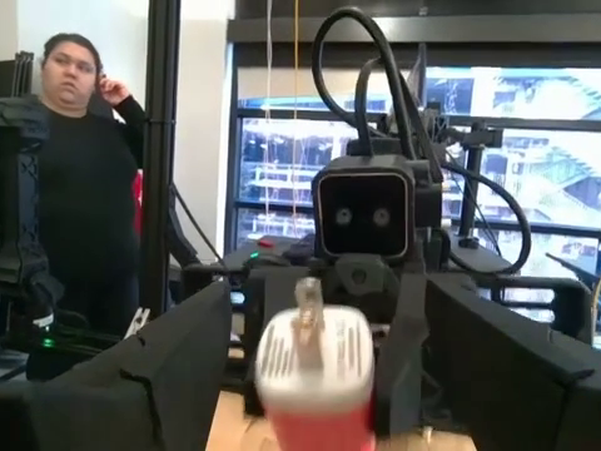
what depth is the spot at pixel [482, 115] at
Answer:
3.253 meters
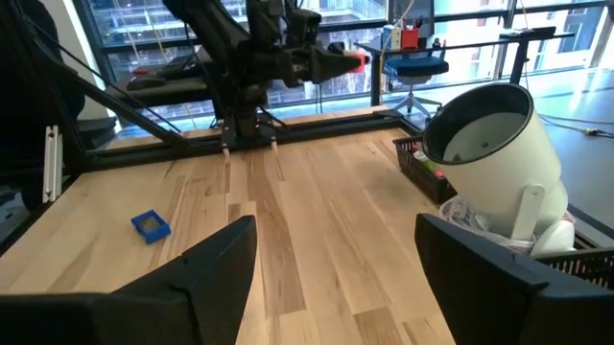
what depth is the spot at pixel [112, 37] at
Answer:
3.064 meters
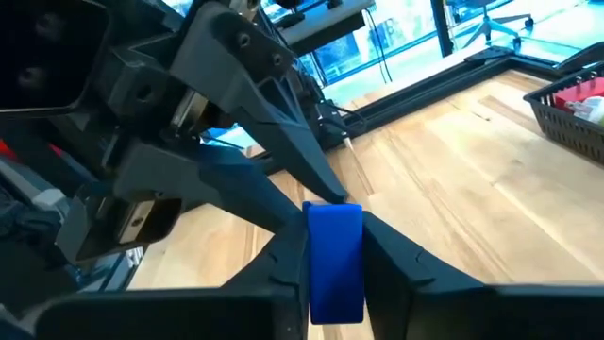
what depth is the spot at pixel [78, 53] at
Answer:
0.113 meters
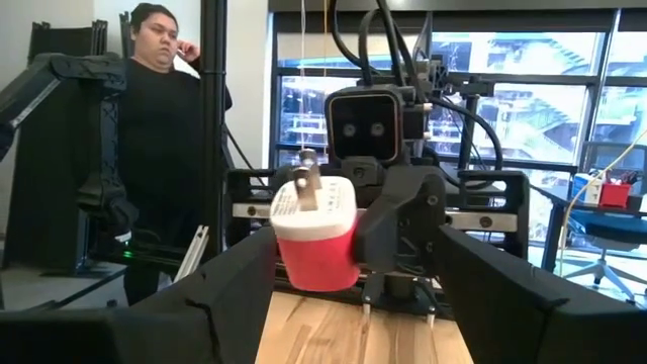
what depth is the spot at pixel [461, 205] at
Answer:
0.188 meters
